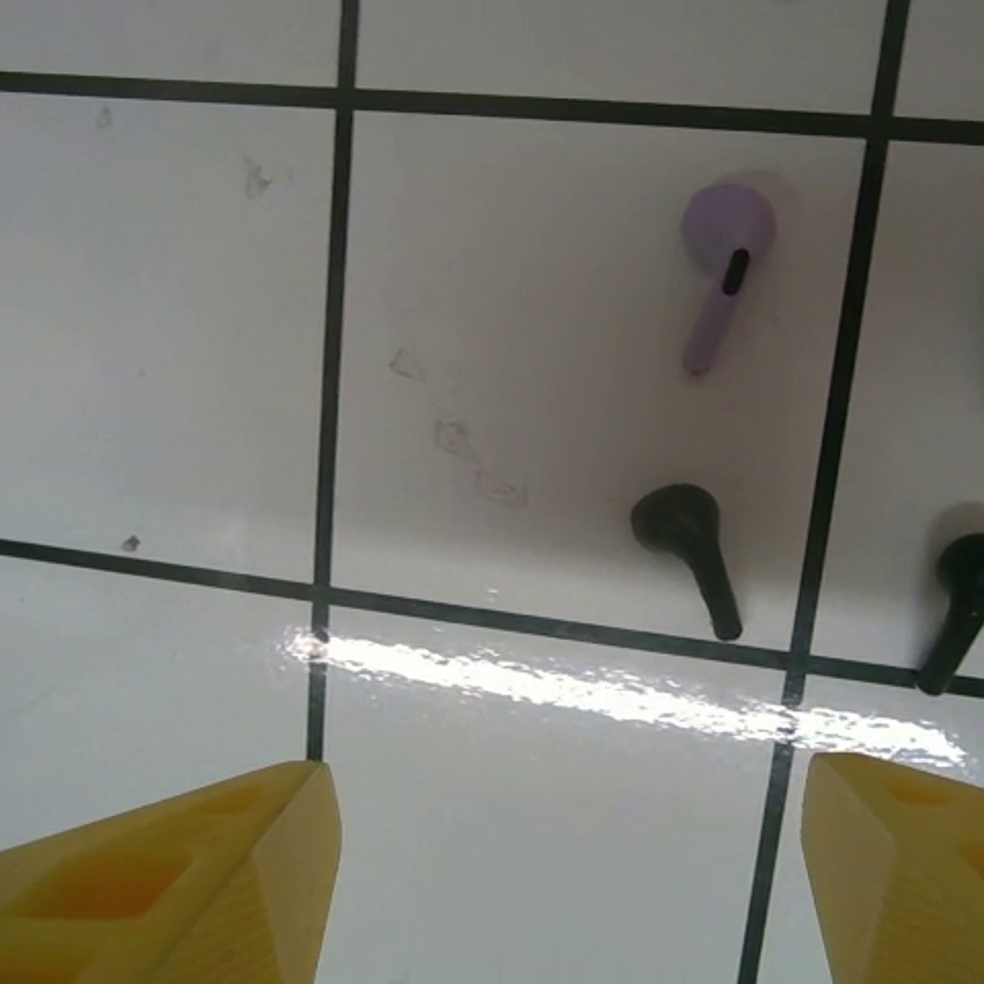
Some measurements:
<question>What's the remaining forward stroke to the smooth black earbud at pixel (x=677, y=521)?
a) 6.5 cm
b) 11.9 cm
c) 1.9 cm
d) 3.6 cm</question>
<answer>a</answer>
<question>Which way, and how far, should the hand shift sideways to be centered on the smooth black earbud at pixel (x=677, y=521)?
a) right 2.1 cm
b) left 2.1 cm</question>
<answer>a</answer>
